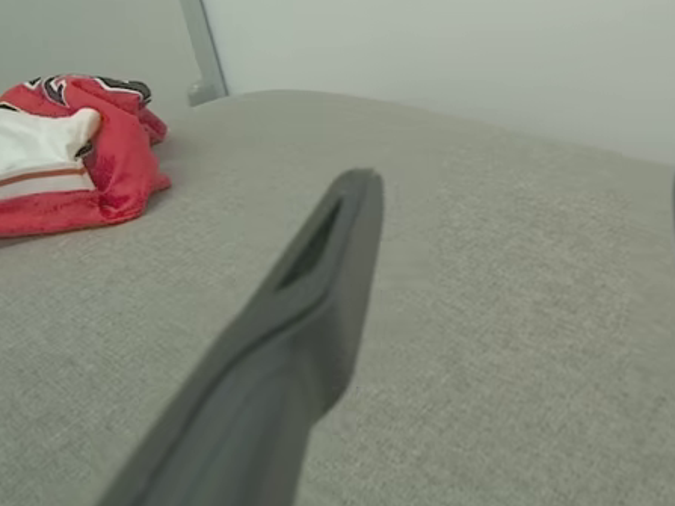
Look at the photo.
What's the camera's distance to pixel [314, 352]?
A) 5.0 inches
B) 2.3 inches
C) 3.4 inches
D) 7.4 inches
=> C
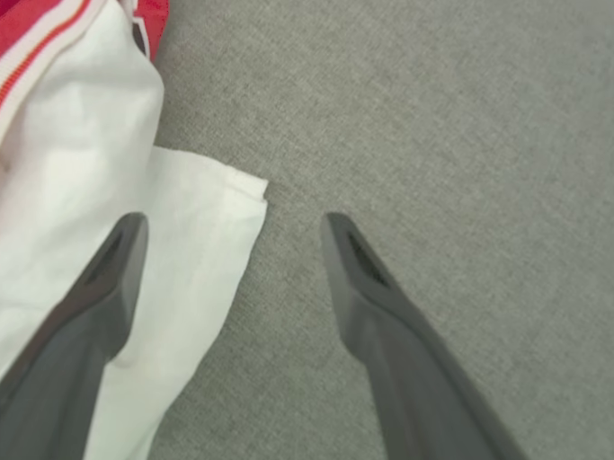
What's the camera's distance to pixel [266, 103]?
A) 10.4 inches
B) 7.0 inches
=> B
